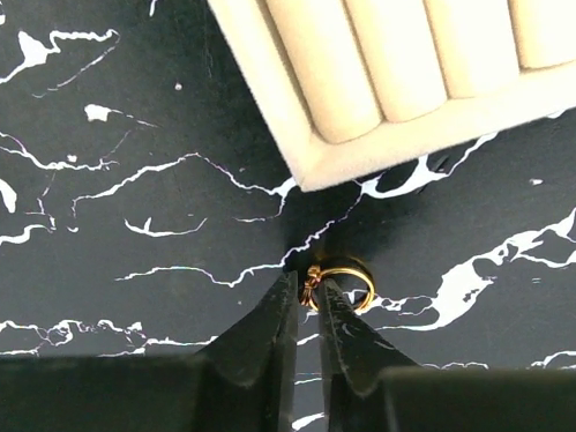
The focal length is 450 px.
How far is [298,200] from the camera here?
0.441ft

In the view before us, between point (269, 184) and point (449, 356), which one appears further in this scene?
point (449, 356)

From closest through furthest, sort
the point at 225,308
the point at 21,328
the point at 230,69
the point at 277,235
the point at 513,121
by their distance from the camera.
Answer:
the point at 513,121 < the point at 230,69 < the point at 277,235 < the point at 225,308 < the point at 21,328

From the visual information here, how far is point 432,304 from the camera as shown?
14.8 centimetres

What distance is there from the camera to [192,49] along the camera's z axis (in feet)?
0.381

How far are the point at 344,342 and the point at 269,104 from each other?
0.050 m

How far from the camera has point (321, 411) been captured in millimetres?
186

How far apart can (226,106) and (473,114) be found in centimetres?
6.3

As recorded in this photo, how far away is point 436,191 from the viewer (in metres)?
0.126

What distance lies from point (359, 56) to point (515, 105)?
0.034 m

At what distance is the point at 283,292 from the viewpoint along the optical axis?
0.416 ft

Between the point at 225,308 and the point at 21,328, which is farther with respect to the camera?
the point at 21,328

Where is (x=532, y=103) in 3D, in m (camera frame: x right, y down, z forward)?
(0.050, -0.023, 0.090)

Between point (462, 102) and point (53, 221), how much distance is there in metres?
0.131

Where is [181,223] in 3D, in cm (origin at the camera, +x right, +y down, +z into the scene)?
(-3.4, 0.2, 14.5)

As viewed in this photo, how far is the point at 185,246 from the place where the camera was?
15.0 cm

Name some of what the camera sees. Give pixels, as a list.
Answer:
- gold ring (344, 281)

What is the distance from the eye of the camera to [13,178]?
14.6cm
